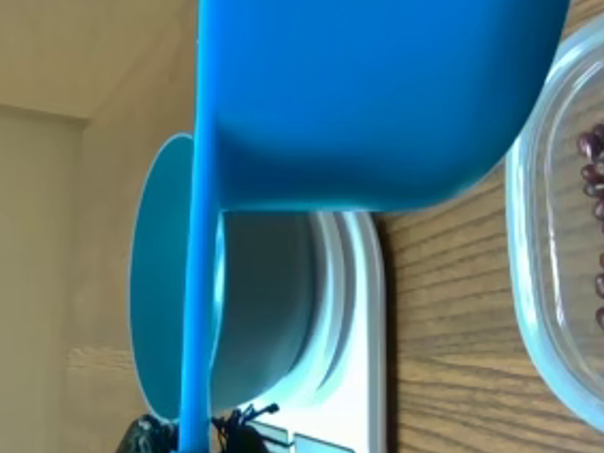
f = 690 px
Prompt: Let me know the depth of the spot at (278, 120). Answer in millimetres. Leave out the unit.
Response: 90

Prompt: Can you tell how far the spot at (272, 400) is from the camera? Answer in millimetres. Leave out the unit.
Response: 416

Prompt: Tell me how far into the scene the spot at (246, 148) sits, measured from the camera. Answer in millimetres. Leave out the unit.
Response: 91

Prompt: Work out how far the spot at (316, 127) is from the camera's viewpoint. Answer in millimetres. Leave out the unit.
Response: 91

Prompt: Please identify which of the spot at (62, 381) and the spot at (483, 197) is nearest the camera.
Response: spot at (483, 197)

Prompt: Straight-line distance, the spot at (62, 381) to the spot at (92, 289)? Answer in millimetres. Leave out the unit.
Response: 226

